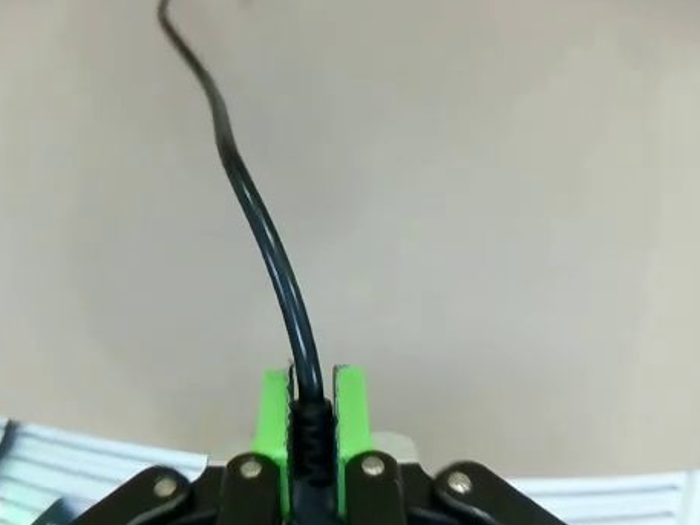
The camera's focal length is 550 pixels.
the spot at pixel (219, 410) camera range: 37.4 cm
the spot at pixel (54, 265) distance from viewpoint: 39.2 cm
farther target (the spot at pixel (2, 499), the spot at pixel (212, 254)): the spot at pixel (2, 499)
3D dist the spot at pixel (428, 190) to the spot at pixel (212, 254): 16.0 cm
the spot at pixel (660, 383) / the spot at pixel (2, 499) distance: 67.1 cm
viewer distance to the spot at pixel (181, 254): 38.9 cm
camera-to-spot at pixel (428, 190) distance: 38.8 cm
